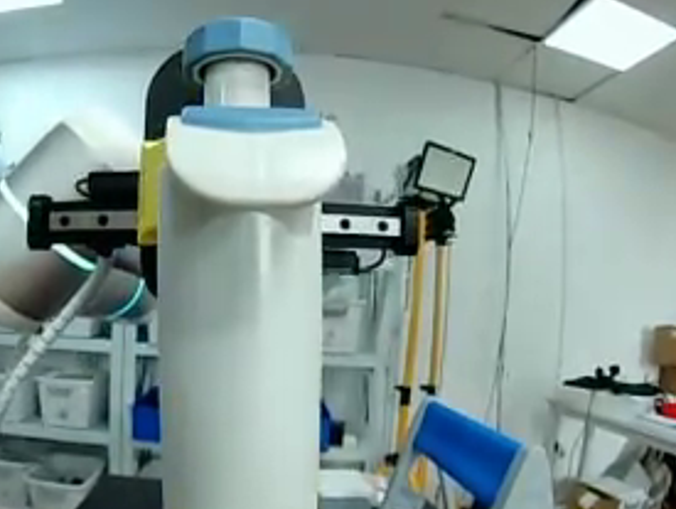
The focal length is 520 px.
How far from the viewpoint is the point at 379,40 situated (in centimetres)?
274.9

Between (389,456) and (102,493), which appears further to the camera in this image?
(389,456)

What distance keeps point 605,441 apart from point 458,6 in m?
2.773

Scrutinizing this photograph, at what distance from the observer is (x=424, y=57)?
2912 millimetres

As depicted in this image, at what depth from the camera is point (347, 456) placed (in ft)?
7.064

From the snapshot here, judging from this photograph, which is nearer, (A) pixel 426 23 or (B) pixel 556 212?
(A) pixel 426 23

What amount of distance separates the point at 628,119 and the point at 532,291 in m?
1.619

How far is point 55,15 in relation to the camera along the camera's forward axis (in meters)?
2.262

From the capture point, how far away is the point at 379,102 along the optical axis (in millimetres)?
2956

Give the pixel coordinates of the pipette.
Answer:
(237, 497)

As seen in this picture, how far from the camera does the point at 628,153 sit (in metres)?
3.296

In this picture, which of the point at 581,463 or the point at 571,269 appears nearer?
the point at 581,463

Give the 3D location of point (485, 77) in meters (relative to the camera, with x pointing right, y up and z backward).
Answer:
(0.960, 1.132, -3.085)

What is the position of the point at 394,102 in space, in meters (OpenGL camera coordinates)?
(0.353, 0.900, -2.973)

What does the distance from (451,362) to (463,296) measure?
379 millimetres

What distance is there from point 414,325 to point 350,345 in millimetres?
288

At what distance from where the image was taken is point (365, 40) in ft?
9.045

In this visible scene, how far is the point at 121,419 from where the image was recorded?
201.6 cm
